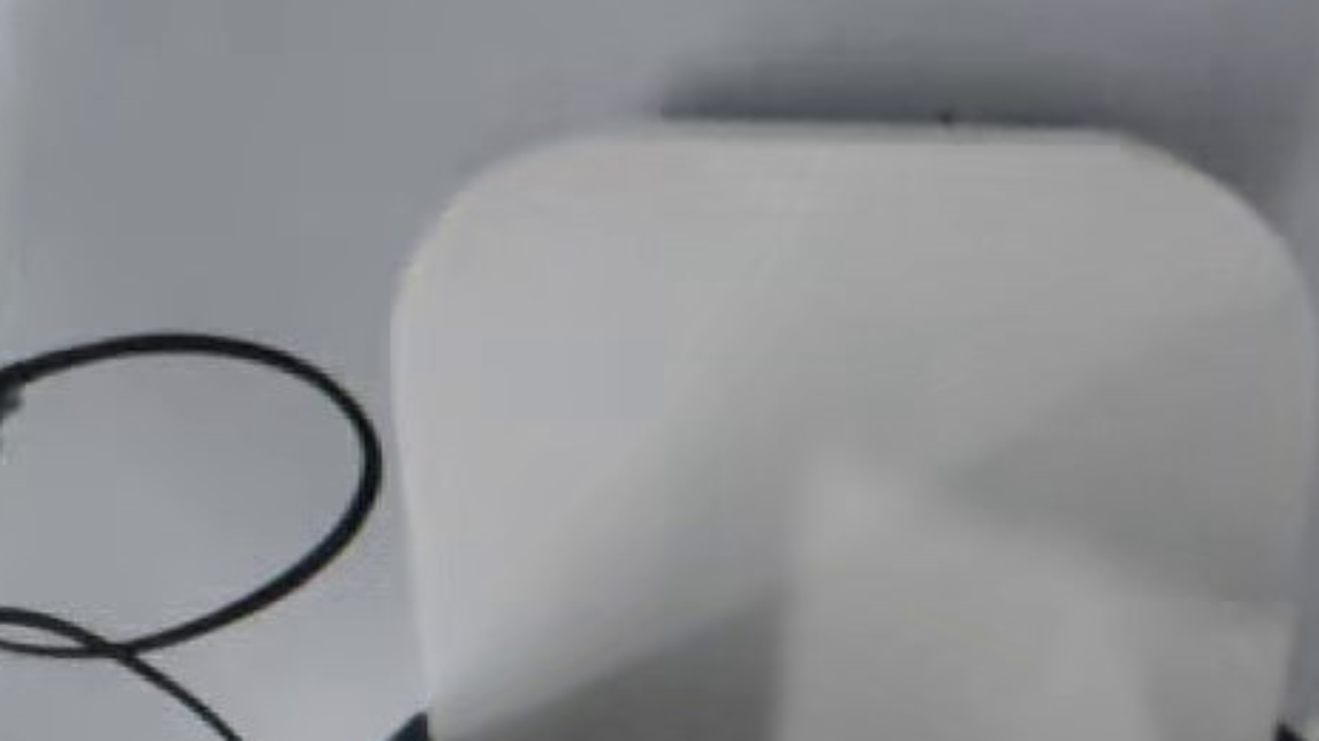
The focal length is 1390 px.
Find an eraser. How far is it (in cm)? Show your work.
Position in the image: (861, 614)
Opposite edges: (425, 682), (1283, 682)
Apparent size = 1283 − 425 = 858 px
Physical size ≈ 6.1 cm
Distance = focal length × physical size ÷ apparent size = 1390 × 6.1 ÷ 858 = 9.9 cm
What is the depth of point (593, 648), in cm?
9.9
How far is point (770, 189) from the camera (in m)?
0.089
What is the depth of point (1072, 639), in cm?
9.7
